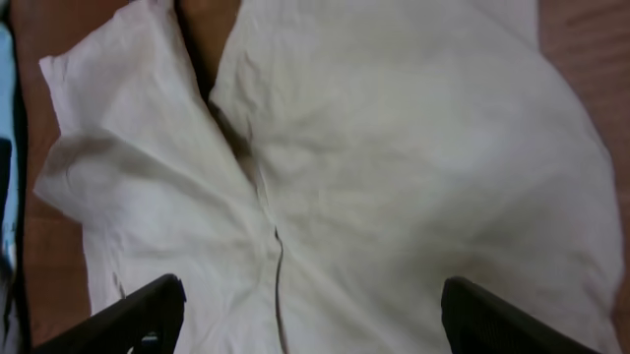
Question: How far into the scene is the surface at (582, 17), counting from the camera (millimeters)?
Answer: Approximately 205 millimeters.

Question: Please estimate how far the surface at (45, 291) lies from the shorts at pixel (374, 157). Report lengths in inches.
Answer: Approximately 20.8 inches.

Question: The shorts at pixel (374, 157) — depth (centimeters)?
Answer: Approximately 26.3 centimeters.

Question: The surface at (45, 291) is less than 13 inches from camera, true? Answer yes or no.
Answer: No.

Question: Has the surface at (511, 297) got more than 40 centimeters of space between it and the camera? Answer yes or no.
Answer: No.

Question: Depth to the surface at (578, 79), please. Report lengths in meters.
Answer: Approximately 0.206 meters.

